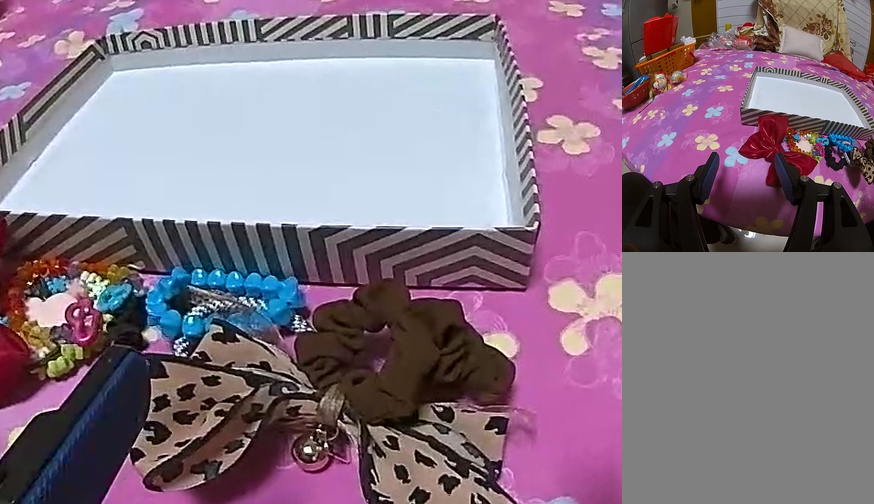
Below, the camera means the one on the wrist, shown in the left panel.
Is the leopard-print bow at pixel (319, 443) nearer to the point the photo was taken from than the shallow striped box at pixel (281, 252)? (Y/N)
Y
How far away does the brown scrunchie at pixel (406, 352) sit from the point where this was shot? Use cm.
17.6 centimeters
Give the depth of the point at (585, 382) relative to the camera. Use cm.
19.8 centimeters
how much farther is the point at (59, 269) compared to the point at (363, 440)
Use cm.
10.3 centimeters
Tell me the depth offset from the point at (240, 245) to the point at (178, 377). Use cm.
-5.8 centimeters
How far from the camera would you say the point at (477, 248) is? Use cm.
22.2 centimeters
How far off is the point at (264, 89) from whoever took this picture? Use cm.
39.2 centimeters
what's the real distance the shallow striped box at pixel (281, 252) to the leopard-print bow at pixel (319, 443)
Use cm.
8.6 centimeters
